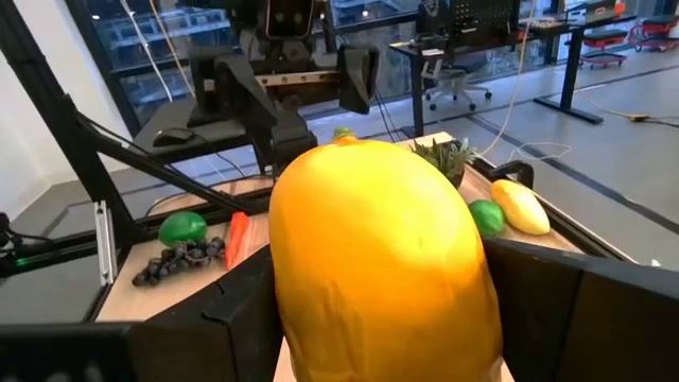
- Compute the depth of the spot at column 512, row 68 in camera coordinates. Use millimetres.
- ~3769 mm
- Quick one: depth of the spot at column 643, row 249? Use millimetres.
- ~1599 mm
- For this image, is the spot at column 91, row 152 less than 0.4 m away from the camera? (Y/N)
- N
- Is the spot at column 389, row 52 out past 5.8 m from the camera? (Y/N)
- N
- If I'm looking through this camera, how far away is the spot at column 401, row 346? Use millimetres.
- ~72 mm
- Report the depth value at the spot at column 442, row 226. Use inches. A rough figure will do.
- ~3 in
